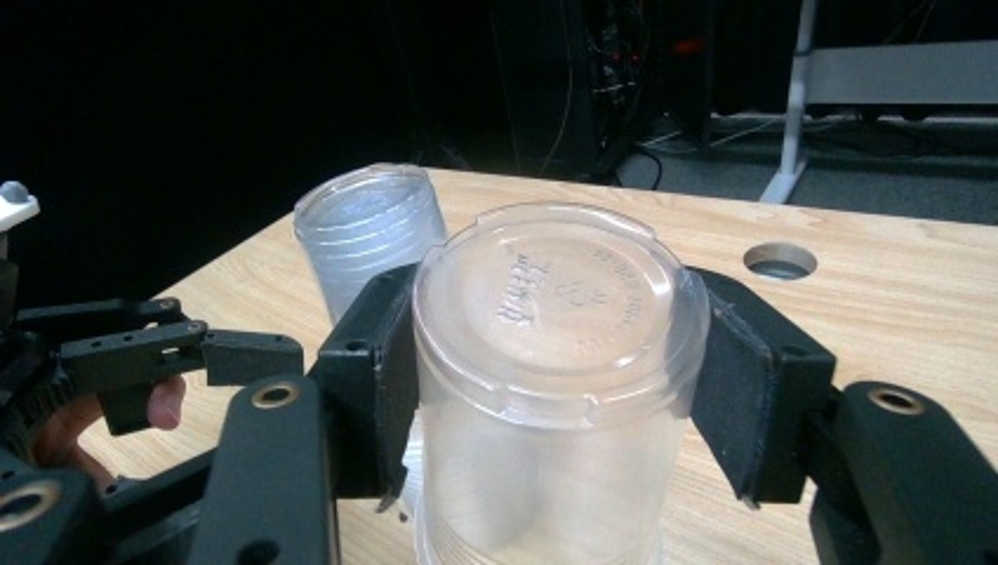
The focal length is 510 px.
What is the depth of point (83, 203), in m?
0.93
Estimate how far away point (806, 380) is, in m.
0.07
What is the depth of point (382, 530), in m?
0.27
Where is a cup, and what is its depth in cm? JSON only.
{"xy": [563, 316], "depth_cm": 8.6}
